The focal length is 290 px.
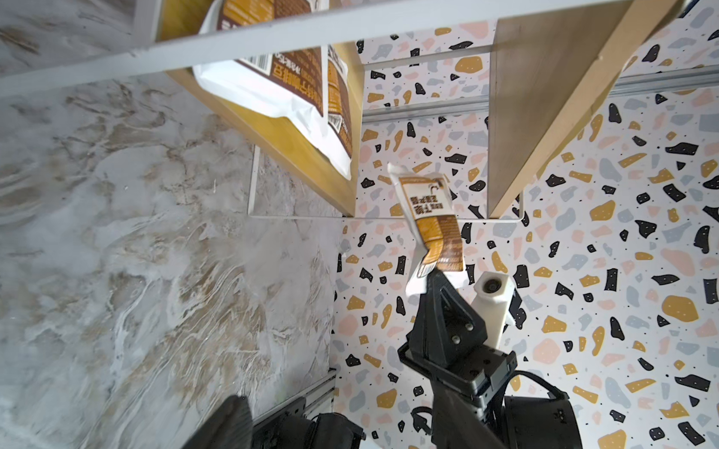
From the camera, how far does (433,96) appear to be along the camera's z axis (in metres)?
0.86

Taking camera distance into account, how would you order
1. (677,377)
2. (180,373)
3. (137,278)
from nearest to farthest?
1. (137,278)
2. (180,373)
3. (677,377)

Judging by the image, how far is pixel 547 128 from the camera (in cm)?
16.5

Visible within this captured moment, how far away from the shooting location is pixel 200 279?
1.088 feet

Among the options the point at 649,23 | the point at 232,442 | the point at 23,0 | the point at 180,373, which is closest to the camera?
the point at 232,442

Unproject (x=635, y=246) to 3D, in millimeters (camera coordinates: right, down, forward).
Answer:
(641, 51, 714)

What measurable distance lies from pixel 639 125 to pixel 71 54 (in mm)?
1061

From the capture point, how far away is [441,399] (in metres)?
0.09

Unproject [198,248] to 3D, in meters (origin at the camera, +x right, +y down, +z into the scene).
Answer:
(-0.192, 0.028, 0.330)

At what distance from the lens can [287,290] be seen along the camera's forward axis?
1.746 feet

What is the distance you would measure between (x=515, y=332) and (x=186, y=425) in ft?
2.37

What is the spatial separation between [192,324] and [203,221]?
0.11 m

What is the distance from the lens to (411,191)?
267mm

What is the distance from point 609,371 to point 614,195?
1.265ft

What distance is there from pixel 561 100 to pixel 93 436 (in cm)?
39.7

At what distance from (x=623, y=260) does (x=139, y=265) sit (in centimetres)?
94.3

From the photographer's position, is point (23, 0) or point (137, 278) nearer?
point (23, 0)

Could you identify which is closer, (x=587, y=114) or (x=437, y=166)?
(x=587, y=114)

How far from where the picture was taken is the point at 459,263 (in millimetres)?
286

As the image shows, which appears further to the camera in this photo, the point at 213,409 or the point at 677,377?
the point at 677,377

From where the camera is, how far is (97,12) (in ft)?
0.77

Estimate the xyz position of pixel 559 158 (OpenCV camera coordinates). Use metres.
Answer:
(0.514, -0.155, 0.791)

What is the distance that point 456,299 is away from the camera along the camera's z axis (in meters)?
0.28
